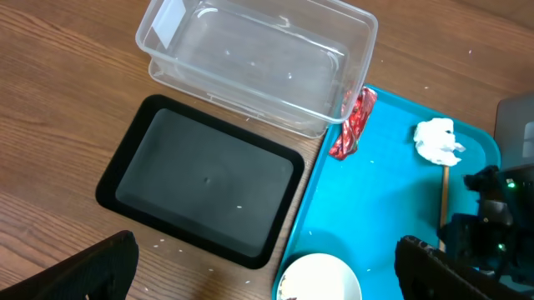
The gap from the gripper tips to the bowl at (319, 278) is around 14.1 inches.
